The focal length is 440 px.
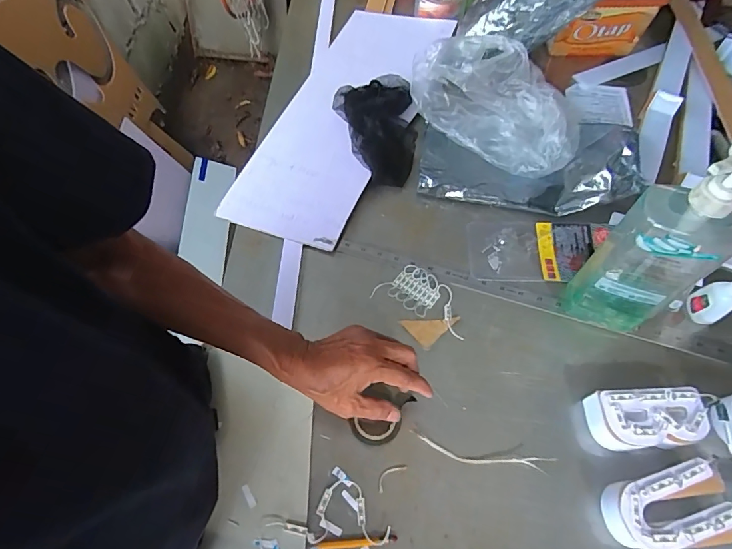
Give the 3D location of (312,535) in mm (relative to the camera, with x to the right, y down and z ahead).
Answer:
(-57, 277, 463)

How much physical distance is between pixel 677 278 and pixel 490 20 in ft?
1.747

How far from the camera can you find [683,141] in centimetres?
71.4

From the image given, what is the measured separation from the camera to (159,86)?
67.65 inches

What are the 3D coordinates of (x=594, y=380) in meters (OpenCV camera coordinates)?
(0.285, 0.133, 0.545)

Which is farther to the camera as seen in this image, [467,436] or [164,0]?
[164,0]

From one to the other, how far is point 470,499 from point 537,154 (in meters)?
0.473

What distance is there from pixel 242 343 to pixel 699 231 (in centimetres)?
45.1

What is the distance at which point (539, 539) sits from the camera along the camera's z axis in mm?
464

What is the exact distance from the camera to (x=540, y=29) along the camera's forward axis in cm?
72.9

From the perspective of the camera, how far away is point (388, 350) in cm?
46.0

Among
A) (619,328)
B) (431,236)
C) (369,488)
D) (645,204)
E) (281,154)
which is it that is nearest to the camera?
(645,204)

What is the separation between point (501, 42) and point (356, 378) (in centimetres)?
57.9

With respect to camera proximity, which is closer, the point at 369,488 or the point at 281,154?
the point at 369,488

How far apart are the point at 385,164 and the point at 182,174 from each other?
116.0 centimetres

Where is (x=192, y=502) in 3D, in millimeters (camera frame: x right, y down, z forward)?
(-146, 192, 367)

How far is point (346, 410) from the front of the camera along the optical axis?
0.450 meters

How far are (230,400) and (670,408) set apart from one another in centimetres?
50.4

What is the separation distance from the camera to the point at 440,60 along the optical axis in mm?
661

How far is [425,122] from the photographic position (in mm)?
716

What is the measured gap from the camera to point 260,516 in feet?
1.549

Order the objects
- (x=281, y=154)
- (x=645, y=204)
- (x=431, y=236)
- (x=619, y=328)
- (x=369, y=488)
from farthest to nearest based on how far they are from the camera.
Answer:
(x=281, y=154)
(x=431, y=236)
(x=619, y=328)
(x=369, y=488)
(x=645, y=204)

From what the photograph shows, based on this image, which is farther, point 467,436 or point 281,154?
point 281,154
